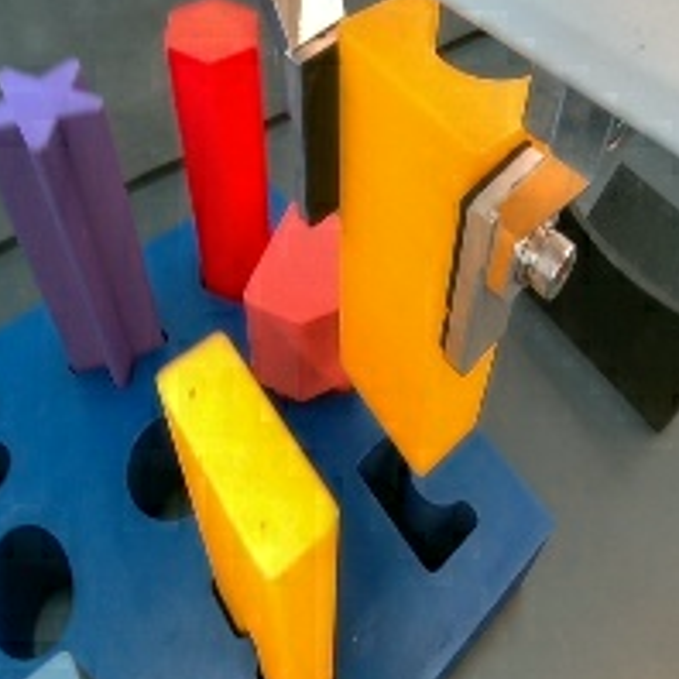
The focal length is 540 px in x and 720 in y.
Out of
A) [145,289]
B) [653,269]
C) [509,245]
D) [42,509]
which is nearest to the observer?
[509,245]

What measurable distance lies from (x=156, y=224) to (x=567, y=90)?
1.150 feet

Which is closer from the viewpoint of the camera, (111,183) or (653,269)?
(111,183)

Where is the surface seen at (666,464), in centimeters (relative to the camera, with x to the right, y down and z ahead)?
(19.3, 5.5, 30.5)

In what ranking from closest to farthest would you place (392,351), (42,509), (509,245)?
1. (509,245)
2. (392,351)
3. (42,509)

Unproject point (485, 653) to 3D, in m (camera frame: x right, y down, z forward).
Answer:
(0.070, 0.113, 0.250)

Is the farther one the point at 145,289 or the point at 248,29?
the point at 145,289

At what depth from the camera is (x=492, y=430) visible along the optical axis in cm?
31.4

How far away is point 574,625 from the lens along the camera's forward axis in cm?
25.7

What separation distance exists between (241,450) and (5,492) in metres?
0.159

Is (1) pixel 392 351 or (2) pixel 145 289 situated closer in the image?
(1) pixel 392 351

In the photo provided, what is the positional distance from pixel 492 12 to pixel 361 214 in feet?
0.225

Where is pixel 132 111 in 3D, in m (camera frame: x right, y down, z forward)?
(-0.151, -0.124, 0.401)

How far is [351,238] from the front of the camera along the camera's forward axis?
0.155 metres

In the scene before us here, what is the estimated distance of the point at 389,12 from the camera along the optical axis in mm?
131

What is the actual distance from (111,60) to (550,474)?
1.192 ft

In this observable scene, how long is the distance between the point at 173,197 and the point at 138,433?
199 millimetres

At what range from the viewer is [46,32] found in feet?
1.230

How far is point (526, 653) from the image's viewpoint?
250 mm

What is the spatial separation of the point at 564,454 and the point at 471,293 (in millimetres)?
228

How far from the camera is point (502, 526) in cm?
22.9

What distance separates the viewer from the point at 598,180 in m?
0.441

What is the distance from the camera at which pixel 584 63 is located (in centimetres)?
7.1
